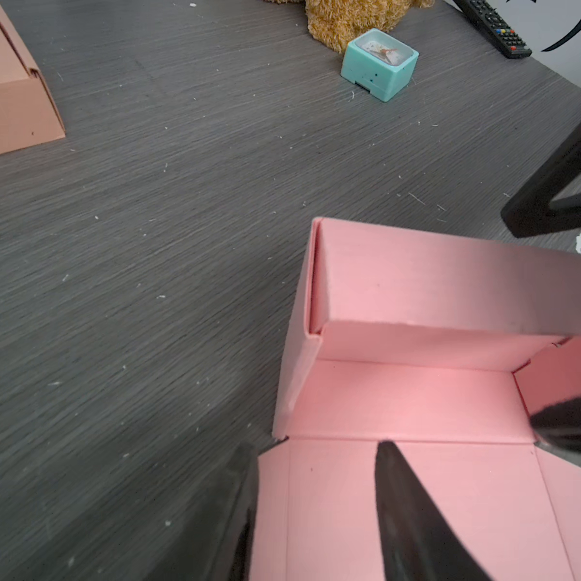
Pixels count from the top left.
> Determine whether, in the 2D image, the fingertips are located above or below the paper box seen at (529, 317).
below
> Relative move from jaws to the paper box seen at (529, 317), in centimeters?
6.4 cm to the right, 3.5 cm up and 1.8 cm forward
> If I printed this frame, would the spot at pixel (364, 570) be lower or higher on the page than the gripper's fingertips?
lower
